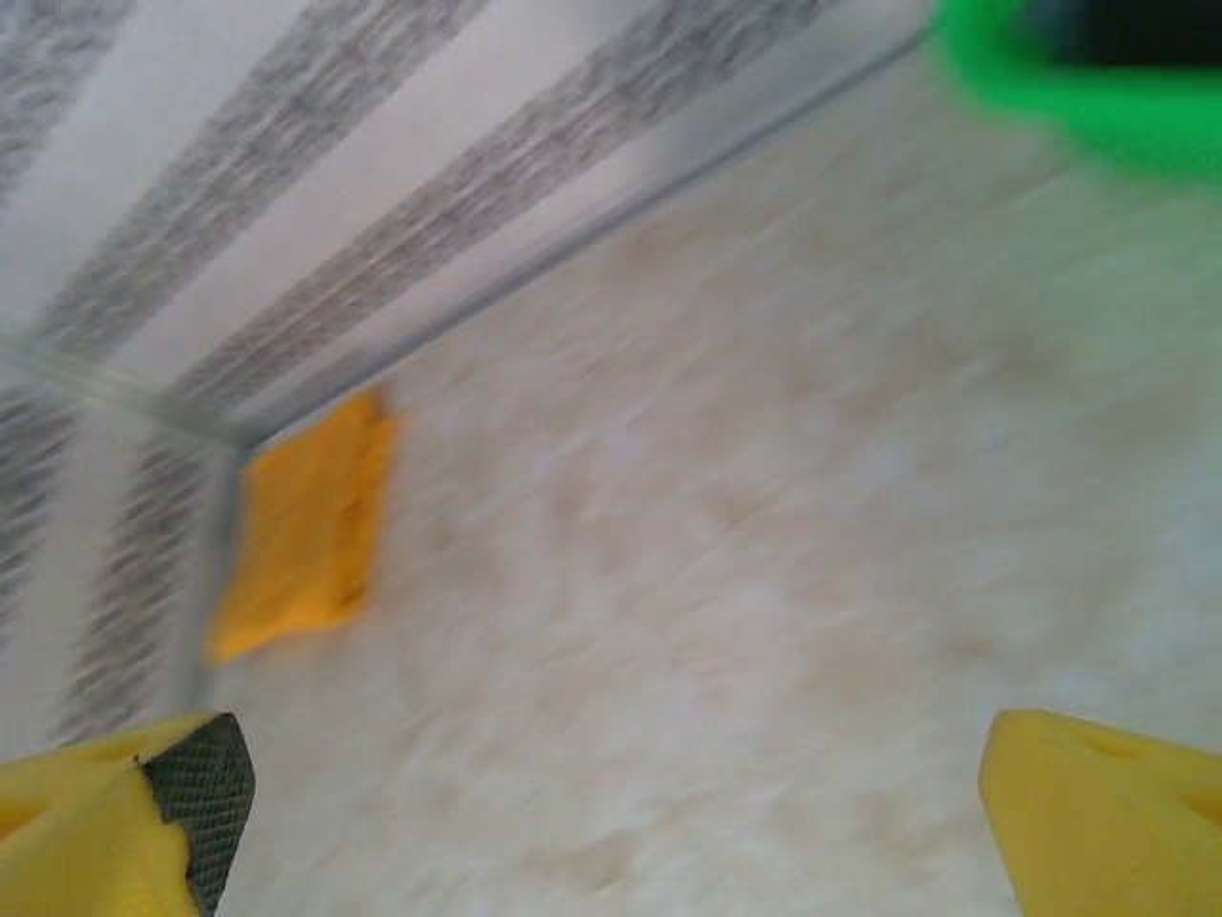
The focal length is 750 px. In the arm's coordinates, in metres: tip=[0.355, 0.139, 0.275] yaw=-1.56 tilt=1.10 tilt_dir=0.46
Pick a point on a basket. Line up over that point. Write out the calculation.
Basket: at (1087, 106)
Where the gripper would land: (1079, 819)
Error right in the picture ~ 0.081 m
Error up in the picture ~ 0.226 m
Picture right, in the arm's axes = (cos(yaw), sin(yaw)) = (cos(-1.56), sin(-1.56)) = (0.011, -1.000)
Picture up, in the arm's axes = (-sin(yaw), cos(yaw)) = (1.000, 0.011)
Move = error right * picture right + error up * picture up = 0.081 * (0.011, -1.000) + 0.226 * (1.000, 0.011) = (0.227, -0.079) m
Target = tip + move = (0.355, 0.139) + (0.227, -0.079) = (0.582, 0.060) m
Length of the move = sqrt(0.227**2 + (-0.079)**2) = 0.240 m
Lined up to begin with (within 0.02 m)? 0.240 >= 0.02, so no
